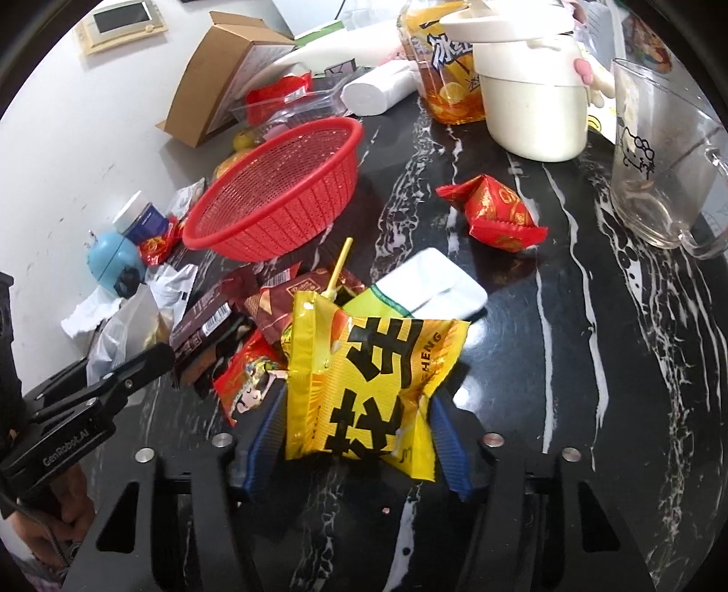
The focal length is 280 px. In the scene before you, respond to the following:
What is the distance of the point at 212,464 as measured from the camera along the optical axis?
61 mm

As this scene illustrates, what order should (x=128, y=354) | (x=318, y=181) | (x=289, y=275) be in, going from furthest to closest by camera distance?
(x=289, y=275)
(x=318, y=181)
(x=128, y=354)

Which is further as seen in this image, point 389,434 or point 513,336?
point 513,336

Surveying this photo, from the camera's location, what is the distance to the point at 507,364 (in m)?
0.12

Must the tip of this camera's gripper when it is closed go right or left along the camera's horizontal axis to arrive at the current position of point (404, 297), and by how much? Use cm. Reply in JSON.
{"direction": "right", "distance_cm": 2.4}

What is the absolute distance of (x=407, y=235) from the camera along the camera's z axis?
0.18m

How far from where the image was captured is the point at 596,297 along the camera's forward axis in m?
0.11

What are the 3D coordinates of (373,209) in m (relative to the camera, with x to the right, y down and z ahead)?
(0.012, -0.081, 0.212)

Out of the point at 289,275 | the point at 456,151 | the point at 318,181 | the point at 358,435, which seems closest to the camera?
the point at 358,435

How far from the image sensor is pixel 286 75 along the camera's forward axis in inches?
15.95

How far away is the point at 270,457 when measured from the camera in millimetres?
83

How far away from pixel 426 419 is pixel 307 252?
0.513ft

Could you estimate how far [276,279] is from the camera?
0.19 m

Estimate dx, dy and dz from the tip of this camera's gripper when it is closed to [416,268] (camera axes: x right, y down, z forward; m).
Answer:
(0.032, -0.061, 0.027)

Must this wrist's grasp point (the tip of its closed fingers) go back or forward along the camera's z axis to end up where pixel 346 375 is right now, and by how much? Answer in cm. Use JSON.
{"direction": "back", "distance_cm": 2.9}

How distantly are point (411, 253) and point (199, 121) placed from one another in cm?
46.0

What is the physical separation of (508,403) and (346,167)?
0.573ft

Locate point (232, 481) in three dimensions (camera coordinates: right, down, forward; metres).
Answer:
(-0.034, 0.045, 0.060)

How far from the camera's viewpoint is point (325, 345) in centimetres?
11.3

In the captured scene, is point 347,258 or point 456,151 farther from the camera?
point 456,151

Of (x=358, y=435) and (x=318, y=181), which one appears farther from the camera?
(x=318, y=181)

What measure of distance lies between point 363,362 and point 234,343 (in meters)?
0.13

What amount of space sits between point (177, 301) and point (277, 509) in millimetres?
205

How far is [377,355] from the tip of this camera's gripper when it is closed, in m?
0.03

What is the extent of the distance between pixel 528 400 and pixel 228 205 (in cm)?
30.4

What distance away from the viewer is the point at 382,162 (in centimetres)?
24.9

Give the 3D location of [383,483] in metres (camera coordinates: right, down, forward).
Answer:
(0.012, 0.078, 0.110)
